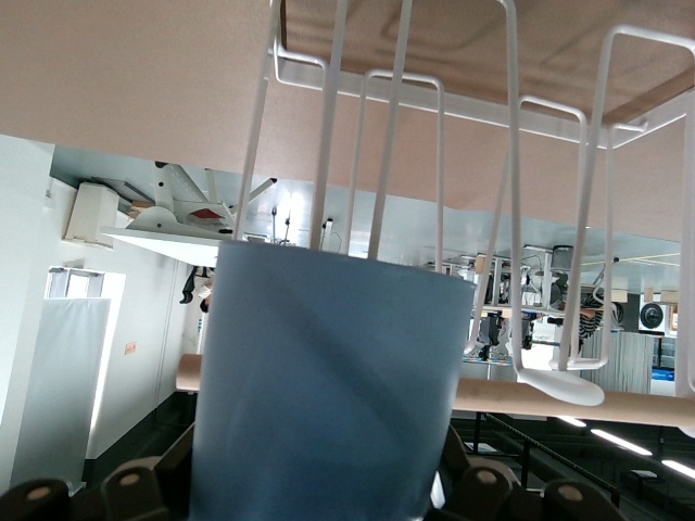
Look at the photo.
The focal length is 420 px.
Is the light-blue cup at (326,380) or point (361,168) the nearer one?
The light-blue cup at (326,380).

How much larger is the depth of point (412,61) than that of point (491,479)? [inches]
4.6 inches.

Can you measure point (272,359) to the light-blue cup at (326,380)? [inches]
0.5 inches.

